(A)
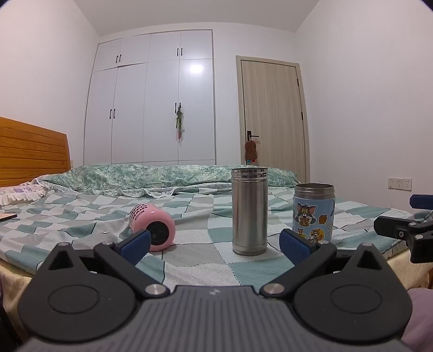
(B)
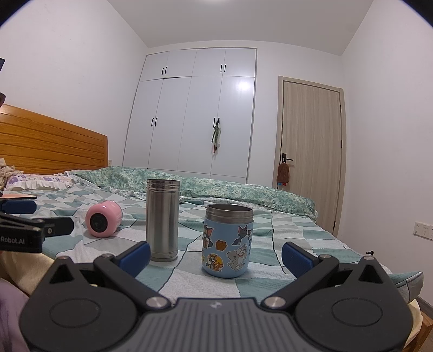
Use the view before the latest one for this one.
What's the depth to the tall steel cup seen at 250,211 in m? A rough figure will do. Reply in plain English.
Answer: It's roughly 0.3 m from the lens.
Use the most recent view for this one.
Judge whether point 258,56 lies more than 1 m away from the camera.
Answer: Yes.
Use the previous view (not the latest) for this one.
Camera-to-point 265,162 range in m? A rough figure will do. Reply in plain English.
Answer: Close to 2.4 m.
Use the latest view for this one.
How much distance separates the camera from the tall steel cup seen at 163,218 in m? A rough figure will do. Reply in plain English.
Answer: 0.3 m or so.
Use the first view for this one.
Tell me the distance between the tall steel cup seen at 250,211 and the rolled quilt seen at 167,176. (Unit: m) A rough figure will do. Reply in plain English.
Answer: About 1.0 m apart.
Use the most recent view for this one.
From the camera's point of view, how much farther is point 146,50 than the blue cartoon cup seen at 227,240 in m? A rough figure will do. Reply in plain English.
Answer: Estimated 2.2 m.
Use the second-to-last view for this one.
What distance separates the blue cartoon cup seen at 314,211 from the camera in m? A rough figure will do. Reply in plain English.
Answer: It's 0.3 m away.
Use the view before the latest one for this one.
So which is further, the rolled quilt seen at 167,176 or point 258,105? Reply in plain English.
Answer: I'd go with point 258,105.
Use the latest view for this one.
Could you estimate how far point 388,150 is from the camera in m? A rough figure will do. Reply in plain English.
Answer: About 1.3 m.
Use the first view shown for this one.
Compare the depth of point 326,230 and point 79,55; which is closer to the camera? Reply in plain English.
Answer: Looks like point 326,230.
